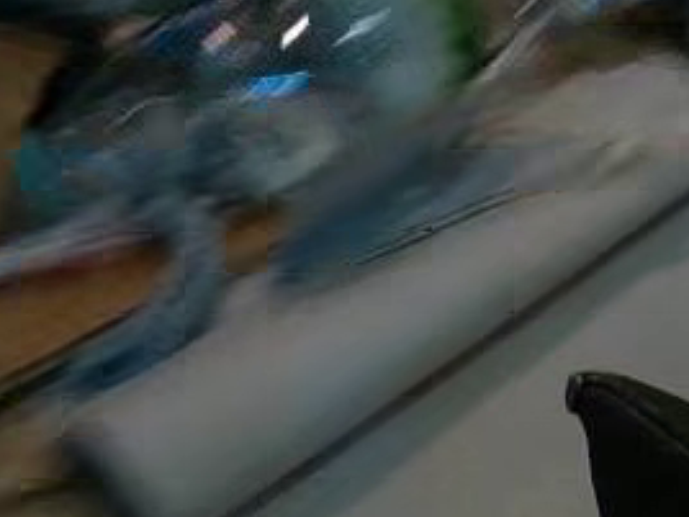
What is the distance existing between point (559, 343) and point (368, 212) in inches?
2.14

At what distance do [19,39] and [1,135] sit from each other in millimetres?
45

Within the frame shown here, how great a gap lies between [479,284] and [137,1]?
168 mm

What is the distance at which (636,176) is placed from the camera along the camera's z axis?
0.237m

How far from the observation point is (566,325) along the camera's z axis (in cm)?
21.3

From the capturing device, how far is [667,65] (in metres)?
0.273

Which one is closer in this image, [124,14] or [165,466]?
[165,466]

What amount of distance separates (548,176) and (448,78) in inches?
2.04

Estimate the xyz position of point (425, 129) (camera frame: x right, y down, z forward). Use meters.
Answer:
(0.019, -0.031, 0.261)

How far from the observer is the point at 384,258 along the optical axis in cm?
22.0

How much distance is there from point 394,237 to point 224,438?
0.214ft

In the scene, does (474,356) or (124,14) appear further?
(124,14)

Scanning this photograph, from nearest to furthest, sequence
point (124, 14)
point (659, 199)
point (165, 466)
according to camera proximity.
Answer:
point (165, 466) → point (659, 199) → point (124, 14)

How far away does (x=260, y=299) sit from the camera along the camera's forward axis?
22.4 cm

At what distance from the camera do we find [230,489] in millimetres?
183

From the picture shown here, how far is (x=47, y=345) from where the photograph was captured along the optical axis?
22.9cm

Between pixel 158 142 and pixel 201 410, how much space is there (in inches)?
3.82

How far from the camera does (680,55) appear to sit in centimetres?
27.9

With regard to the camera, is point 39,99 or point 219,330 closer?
point 219,330

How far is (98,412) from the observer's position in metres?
0.183

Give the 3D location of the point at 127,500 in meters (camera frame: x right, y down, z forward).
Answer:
(-0.039, 0.043, 0.184)

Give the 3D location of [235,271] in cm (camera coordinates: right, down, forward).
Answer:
(-2.4, 0.3, 23.3)

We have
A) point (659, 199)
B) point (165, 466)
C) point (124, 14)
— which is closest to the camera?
point (165, 466)
